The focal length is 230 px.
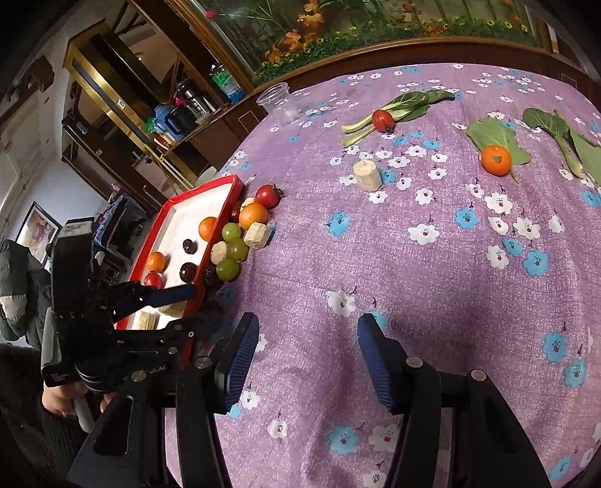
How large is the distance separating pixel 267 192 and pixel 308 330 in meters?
0.18

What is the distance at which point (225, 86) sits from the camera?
3.541 ft

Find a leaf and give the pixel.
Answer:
[491, 133]

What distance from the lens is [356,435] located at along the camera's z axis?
0.394 ft

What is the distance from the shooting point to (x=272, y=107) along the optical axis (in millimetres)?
406

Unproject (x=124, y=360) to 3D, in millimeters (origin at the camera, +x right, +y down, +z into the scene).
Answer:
(-122, 69, 107)

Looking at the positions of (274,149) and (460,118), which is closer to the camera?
(460,118)

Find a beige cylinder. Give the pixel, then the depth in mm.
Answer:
[367,175], 212 mm

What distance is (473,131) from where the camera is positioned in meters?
0.19

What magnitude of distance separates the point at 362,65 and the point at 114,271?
4058 mm

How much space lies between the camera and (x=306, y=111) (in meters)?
0.44

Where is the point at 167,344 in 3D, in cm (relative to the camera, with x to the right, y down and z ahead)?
(-10.3, 6.4, 14.1)

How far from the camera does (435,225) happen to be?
17.3 centimetres

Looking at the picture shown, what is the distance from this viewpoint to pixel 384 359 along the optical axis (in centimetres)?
7.8

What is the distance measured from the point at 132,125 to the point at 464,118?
2.38 metres

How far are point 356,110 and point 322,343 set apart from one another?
382 mm

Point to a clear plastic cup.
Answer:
[280,103]

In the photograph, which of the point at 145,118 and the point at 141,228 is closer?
the point at 145,118

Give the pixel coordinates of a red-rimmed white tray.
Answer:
(225,184)

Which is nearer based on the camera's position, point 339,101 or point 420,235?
point 420,235

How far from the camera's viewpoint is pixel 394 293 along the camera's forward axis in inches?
6.44
